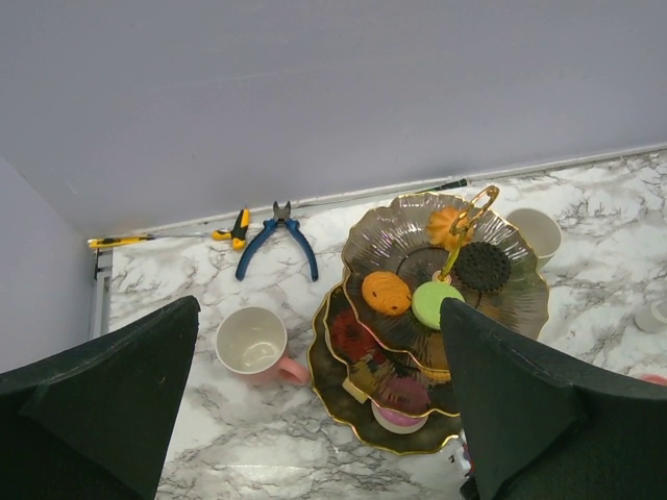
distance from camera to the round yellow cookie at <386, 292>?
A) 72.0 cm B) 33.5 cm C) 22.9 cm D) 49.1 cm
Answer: B) 33.5 cm
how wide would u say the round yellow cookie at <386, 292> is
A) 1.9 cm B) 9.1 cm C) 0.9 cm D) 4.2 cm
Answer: D) 4.2 cm
